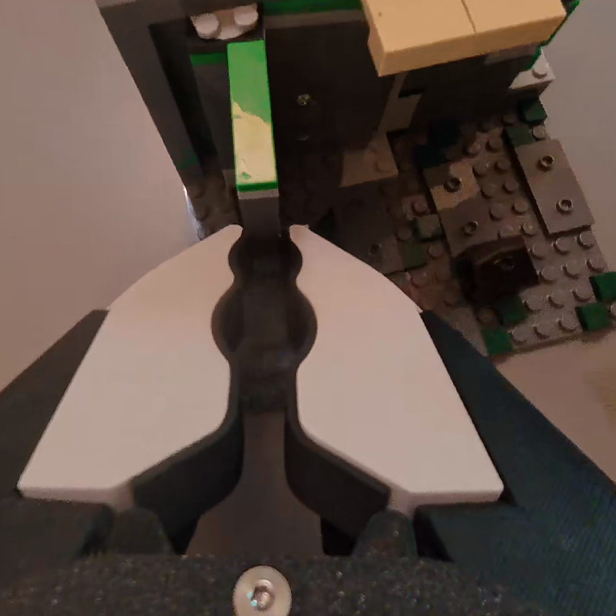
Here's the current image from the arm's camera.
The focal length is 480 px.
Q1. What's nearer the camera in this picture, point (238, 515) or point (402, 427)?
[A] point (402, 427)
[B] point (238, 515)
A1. [A]

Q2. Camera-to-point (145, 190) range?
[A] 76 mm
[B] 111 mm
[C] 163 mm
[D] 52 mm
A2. [C]

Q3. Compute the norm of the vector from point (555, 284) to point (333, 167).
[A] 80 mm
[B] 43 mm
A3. [A]

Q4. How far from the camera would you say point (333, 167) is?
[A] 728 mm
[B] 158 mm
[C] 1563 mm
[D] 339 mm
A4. [B]

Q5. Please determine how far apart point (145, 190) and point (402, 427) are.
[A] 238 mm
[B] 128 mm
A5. [B]

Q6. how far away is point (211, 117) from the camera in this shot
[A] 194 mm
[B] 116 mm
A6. [B]

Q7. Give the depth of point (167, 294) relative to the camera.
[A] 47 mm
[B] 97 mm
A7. [B]

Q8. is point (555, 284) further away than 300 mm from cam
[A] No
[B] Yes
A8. [A]

